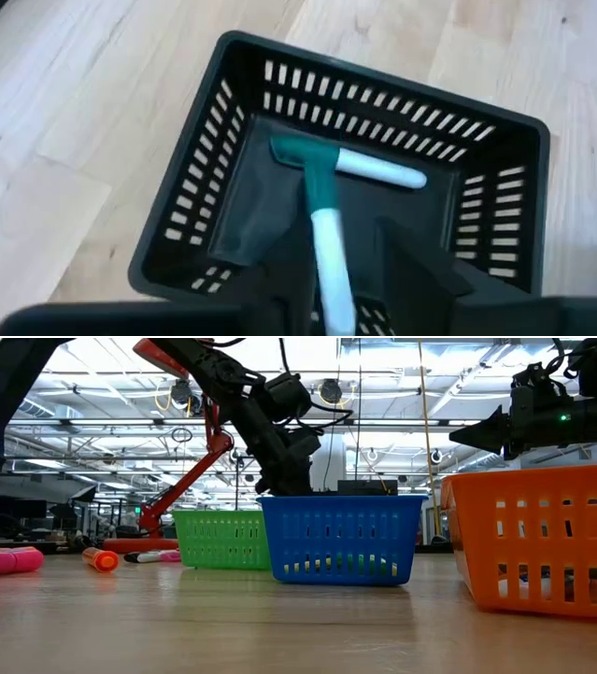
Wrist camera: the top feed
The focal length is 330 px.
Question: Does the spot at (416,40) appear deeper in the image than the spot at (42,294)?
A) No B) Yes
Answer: B) Yes

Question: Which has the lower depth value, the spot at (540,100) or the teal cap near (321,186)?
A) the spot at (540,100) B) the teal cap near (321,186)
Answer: B) the teal cap near (321,186)

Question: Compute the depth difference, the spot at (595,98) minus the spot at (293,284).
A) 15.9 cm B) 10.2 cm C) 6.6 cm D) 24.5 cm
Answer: A) 15.9 cm

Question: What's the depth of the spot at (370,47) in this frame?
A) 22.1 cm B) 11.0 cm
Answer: A) 22.1 cm

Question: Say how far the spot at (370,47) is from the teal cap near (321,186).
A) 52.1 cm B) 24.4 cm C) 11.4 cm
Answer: C) 11.4 cm

